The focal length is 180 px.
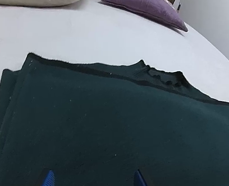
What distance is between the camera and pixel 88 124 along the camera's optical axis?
164mm

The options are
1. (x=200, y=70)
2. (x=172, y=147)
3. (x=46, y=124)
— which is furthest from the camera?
(x=200, y=70)

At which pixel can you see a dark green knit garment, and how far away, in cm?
(121,144), 15.9 cm

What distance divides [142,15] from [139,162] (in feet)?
2.43

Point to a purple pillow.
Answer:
(144,4)

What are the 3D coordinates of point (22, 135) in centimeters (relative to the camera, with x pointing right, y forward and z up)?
(-7.8, 13.1, -3.4)

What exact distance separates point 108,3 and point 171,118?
665mm

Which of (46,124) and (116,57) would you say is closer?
(46,124)

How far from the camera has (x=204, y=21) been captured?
196.6cm

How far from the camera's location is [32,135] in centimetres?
13.5

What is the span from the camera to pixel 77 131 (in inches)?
6.05

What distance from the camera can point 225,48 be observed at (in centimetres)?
164.2

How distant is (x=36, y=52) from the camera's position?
0.830ft

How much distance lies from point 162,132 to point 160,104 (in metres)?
0.04

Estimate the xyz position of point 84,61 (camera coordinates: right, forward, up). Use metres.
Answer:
(-0.047, 0.275, 0.051)

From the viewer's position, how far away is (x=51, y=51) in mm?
267

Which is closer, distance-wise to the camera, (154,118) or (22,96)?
(22,96)

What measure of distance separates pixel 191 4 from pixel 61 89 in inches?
106.77

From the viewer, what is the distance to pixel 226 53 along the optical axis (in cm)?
164.5
